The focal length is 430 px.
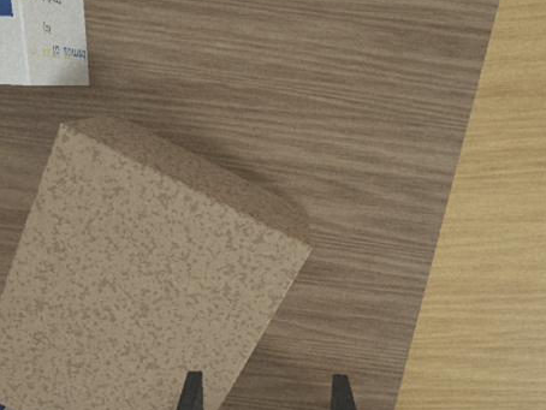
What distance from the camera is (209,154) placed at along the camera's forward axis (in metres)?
0.217

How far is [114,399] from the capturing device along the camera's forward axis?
0.193 metres

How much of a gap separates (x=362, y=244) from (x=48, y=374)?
0.536ft

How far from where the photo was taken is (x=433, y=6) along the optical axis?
19.6 centimetres

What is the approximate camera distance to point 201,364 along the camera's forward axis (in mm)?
187

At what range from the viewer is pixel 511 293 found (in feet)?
0.764

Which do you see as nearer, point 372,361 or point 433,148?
point 433,148

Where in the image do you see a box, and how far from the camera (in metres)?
(135, 284), 0.177 metres

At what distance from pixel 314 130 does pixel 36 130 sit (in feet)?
0.460

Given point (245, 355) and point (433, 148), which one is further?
point (433, 148)

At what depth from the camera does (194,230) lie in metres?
0.170

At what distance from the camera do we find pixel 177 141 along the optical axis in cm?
21.6

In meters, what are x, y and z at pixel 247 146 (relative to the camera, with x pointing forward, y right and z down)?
(0.215, -0.013, -0.030)

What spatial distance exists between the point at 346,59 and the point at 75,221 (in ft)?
0.461

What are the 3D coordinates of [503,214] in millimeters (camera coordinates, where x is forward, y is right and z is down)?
(221, 118, 5)

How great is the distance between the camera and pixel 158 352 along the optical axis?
18.6 centimetres

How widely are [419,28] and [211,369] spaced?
0.181 meters

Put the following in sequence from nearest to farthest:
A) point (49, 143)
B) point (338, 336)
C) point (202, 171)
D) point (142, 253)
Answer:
point (142, 253)
point (202, 171)
point (49, 143)
point (338, 336)
